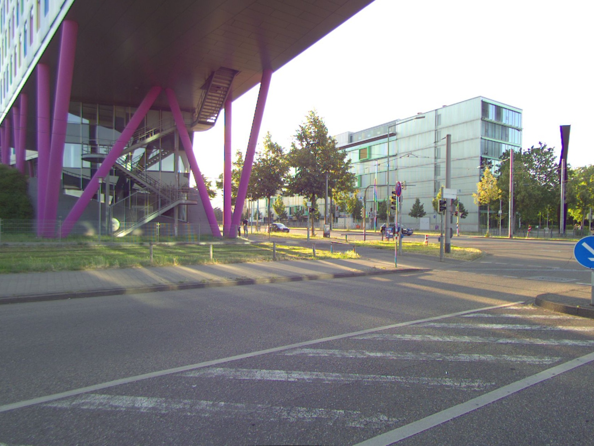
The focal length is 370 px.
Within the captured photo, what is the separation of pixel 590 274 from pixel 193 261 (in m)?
13.2

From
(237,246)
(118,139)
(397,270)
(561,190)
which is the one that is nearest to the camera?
(397,270)

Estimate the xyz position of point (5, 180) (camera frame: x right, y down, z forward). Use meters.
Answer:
(-24.41, -3.43, 30.29)

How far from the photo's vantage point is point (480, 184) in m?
39.5

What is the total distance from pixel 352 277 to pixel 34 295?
7.93m

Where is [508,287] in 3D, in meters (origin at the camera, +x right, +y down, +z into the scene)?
(5.42, 1.58, 9.44)

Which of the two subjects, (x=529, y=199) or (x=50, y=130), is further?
(x=529, y=199)

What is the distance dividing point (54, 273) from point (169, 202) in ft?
71.7

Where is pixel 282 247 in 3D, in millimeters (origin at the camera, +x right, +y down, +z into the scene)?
(-842, 1362, 20907)

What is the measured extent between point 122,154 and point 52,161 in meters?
12.5

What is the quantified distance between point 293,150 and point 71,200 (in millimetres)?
22137

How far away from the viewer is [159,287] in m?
8.92

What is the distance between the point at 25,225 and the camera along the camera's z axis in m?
28.4

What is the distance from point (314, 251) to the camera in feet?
60.7

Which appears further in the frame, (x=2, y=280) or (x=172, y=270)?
(x=172, y=270)

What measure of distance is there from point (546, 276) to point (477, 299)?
539cm

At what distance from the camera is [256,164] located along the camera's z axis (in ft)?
157

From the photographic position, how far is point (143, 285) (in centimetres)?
869

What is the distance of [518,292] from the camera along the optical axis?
28.4 feet

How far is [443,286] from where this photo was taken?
9494 millimetres

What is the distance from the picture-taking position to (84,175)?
109 ft

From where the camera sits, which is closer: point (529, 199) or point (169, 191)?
point (169, 191)

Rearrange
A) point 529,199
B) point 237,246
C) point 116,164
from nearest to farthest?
point 237,246
point 116,164
point 529,199
